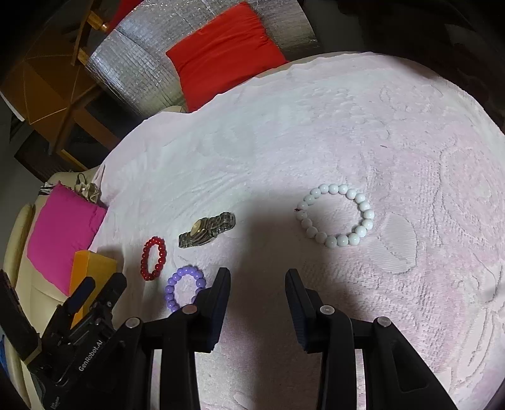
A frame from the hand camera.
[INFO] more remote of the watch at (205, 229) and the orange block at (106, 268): the orange block
